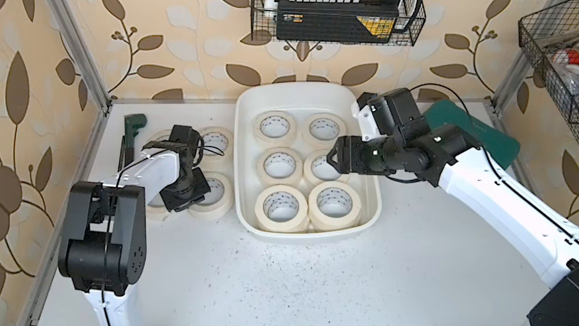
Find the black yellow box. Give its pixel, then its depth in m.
(374, 15), 0.845 m
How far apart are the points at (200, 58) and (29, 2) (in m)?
0.420
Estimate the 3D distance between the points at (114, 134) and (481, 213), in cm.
97.7
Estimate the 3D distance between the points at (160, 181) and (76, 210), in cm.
15.3
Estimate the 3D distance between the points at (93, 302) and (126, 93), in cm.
81.8
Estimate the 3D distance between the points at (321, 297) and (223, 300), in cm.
20.5
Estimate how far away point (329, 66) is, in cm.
117.8
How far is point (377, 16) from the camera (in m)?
0.844
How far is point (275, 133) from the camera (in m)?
1.139
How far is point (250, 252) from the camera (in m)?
0.939
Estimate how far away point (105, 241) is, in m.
0.530
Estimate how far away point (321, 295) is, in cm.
87.6
